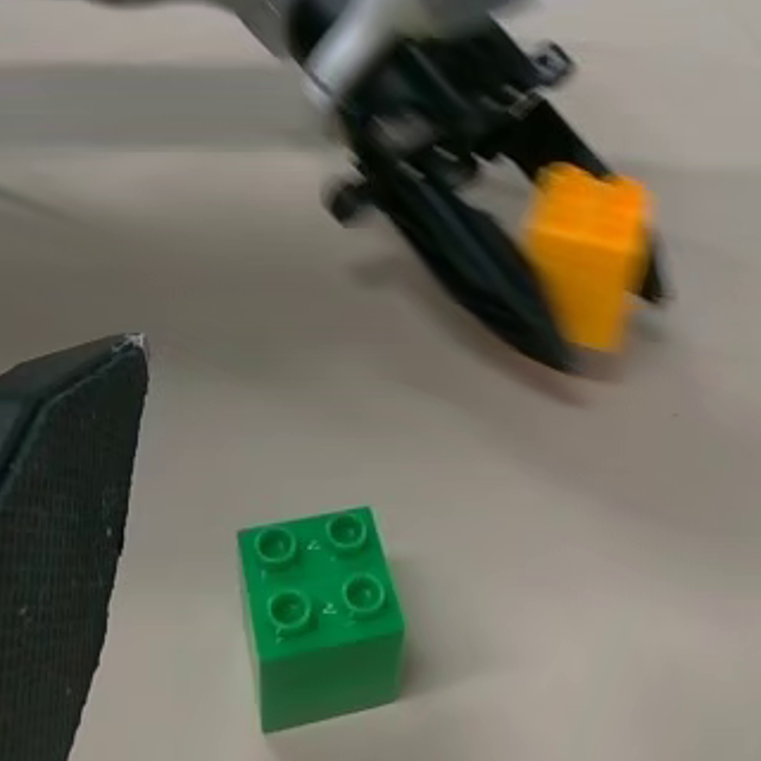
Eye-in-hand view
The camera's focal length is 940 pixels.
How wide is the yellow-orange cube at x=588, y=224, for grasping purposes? 3.5 centimeters.
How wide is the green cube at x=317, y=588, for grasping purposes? 3.1 centimeters.
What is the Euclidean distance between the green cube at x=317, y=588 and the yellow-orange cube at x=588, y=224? 12.9 centimeters.
